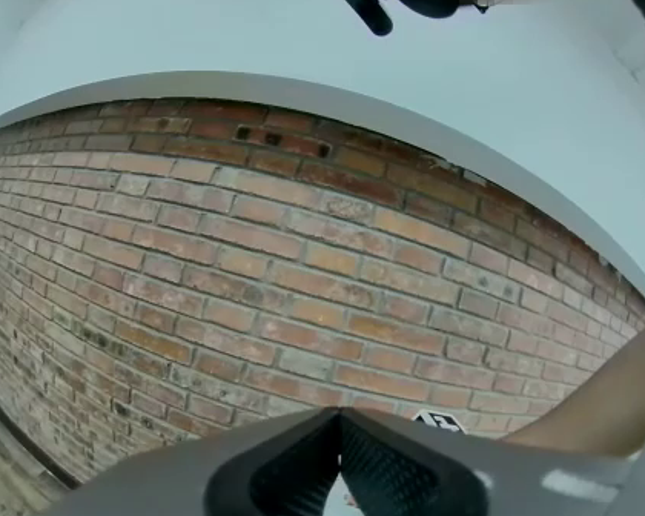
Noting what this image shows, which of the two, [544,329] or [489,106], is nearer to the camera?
[489,106]

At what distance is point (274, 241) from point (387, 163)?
0.30 meters

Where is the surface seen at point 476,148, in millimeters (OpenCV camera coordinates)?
(289, -223, 383)

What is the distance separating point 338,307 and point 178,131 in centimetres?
58.6

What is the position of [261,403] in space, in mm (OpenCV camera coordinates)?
(-140, 315, 442)

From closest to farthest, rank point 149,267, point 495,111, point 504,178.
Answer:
1. point 495,111
2. point 504,178
3. point 149,267

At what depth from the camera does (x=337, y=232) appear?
0.49 metres

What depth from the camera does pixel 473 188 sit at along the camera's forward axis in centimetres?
49.9

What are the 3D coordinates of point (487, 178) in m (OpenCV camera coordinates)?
(0.369, -0.194, 0.455)

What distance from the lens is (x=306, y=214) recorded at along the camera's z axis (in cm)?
49.1

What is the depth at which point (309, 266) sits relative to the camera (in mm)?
481

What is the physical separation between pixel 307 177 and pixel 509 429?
2.815ft

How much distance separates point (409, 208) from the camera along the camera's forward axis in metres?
0.49

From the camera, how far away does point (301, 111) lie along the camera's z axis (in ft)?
1.70

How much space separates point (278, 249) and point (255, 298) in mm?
113

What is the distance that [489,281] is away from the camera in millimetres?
474

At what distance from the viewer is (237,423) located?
43.6cm

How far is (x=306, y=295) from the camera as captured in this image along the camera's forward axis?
18.60 inches

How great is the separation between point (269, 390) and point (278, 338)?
0.12 meters

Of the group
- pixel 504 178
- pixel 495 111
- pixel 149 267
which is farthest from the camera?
pixel 149 267

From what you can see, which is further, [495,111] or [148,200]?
[148,200]

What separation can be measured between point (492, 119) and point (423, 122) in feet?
0.50
